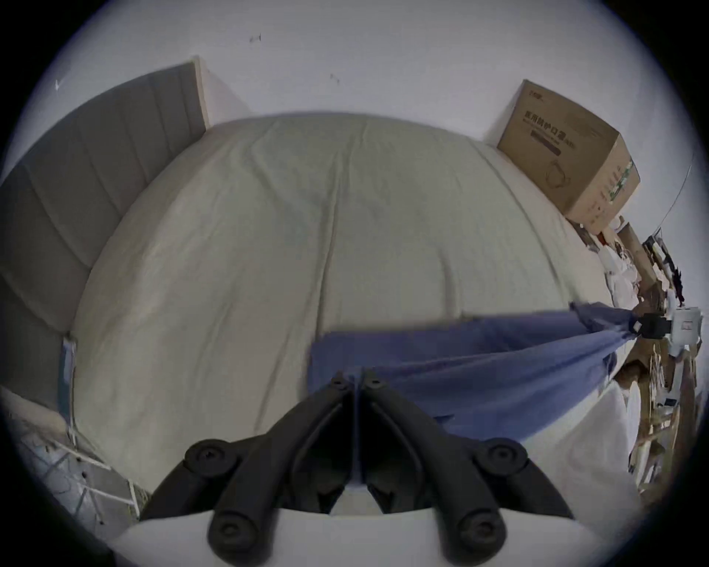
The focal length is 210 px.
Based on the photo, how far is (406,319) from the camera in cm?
23.2

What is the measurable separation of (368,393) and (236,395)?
16.0cm

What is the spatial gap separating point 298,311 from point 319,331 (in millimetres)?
33

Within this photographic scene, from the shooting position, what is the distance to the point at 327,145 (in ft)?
1.522

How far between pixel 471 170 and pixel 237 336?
688 millimetres

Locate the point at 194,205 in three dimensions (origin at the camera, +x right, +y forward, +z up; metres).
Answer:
(-0.302, 0.302, 0.149)

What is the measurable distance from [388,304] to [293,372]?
128 mm

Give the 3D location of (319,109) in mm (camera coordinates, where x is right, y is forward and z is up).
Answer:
(-154, 700, 764)

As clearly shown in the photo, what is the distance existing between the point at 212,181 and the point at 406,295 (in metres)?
0.446

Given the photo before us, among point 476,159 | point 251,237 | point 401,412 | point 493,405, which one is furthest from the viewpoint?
point 476,159

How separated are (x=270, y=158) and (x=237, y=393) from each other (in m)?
0.473

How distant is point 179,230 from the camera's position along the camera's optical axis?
0.875ft

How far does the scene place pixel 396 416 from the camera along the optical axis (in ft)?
0.219

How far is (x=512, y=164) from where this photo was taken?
711mm

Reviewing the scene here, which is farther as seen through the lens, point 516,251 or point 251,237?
point 516,251

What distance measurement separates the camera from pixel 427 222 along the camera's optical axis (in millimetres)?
330

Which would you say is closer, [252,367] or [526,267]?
[252,367]

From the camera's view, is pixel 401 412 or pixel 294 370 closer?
pixel 401 412

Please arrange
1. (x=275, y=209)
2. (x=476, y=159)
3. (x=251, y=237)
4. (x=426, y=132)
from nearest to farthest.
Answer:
1. (x=251, y=237)
2. (x=275, y=209)
3. (x=476, y=159)
4. (x=426, y=132)

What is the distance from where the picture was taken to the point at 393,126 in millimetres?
643

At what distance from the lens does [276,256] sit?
0.258 meters

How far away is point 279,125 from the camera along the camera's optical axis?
56.5 cm

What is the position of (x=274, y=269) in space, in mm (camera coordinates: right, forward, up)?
(-99, 247, 19)
